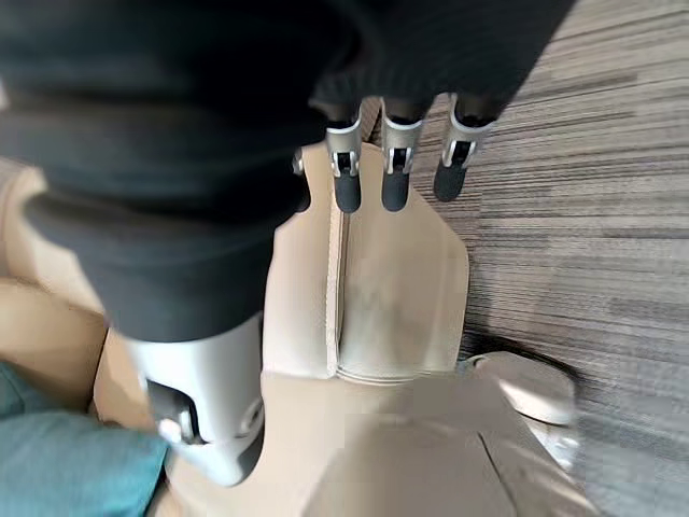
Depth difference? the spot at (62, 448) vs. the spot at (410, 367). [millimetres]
67 millimeters.
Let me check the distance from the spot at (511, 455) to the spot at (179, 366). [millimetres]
199 millimeters.
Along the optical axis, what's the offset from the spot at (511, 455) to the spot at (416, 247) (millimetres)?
183 millimeters.
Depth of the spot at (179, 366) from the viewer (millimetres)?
67 millimeters.
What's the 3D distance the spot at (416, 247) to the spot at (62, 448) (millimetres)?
519 millimeters.
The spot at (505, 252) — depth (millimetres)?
620 millimeters.
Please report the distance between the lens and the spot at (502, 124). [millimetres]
663 millimeters.
